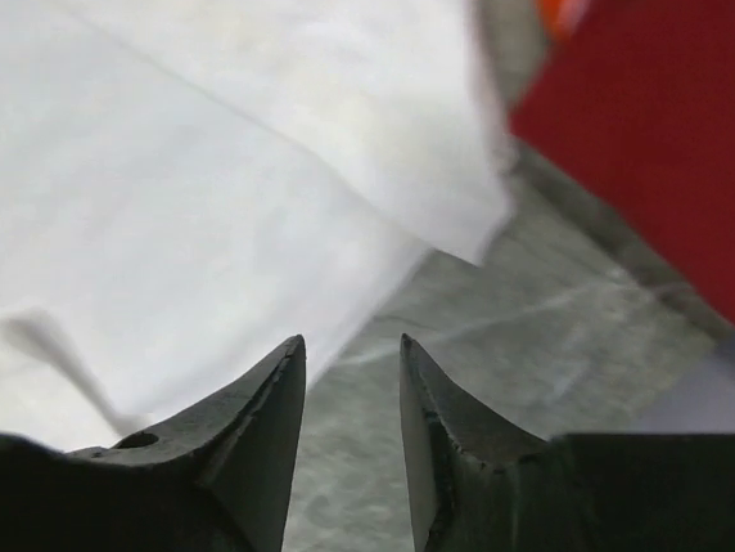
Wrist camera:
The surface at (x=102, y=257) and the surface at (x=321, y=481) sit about 0.153 m from each other.
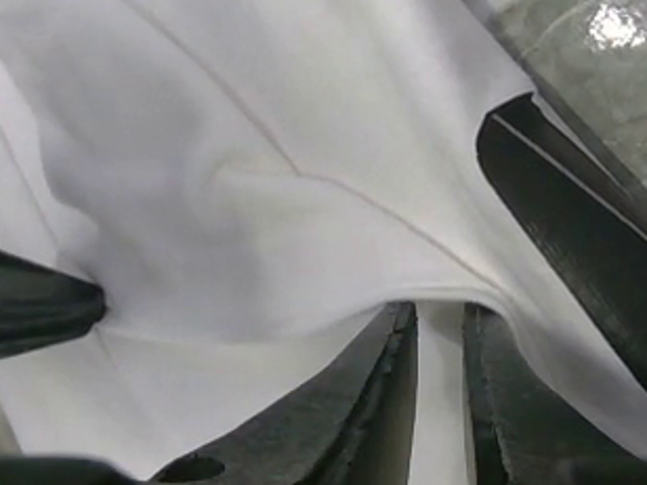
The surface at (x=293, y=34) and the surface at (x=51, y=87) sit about 0.086 m from each other.
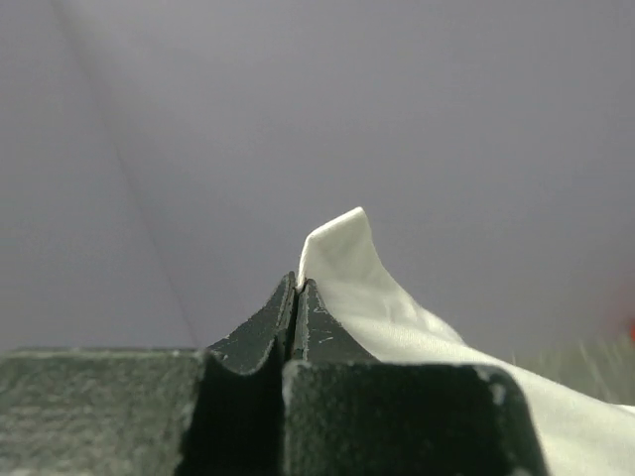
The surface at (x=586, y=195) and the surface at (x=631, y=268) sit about 0.201 m from each other.
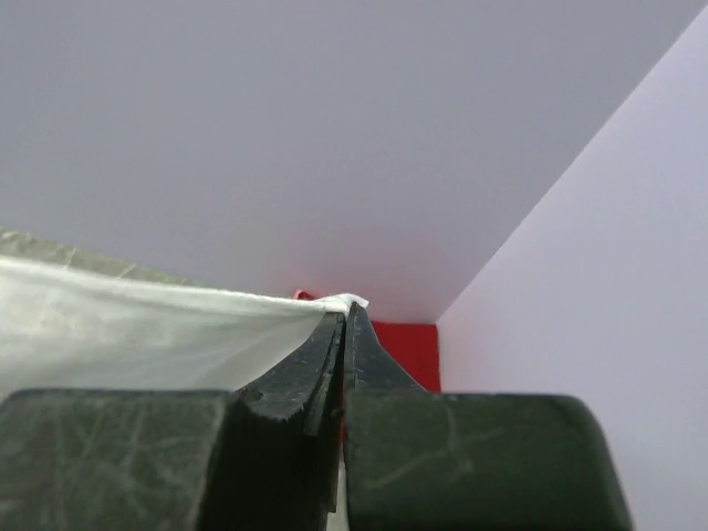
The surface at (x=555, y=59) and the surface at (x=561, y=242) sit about 0.201 m from each other.
